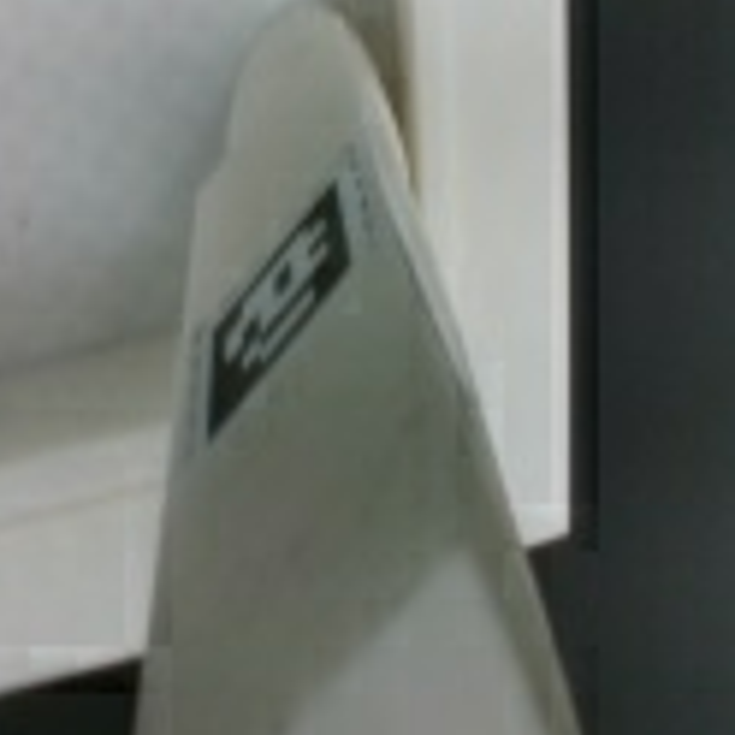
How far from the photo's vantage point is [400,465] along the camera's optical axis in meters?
0.077

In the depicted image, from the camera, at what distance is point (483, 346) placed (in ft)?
0.588

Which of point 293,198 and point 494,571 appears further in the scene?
point 293,198

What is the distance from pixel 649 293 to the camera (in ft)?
0.704

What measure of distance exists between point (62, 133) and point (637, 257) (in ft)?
0.413

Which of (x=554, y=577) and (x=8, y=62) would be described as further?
(x=554, y=577)

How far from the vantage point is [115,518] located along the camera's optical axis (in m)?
0.180

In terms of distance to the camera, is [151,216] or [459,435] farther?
[151,216]

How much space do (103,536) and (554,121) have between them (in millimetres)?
96

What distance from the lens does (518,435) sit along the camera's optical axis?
0.184 metres

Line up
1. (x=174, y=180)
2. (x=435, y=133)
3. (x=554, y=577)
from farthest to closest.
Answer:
(x=554, y=577), (x=174, y=180), (x=435, y=133)

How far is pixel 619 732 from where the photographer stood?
0.242m

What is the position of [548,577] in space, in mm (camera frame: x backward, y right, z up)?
(-229, 43, -28)

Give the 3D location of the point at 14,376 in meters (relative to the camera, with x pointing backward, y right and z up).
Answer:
(-0.200, -0.076, -0.001)

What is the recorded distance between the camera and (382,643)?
6.9cm

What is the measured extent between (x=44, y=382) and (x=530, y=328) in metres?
0.101

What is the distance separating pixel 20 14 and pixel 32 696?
91mm

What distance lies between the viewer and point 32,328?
7.79 inches

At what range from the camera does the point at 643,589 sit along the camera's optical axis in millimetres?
233

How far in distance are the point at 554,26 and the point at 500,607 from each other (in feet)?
0.363

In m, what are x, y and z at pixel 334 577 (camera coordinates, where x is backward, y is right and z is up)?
(-0.074, -0.003, -0.009)

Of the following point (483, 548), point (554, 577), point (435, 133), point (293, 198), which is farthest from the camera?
point (554, 577)
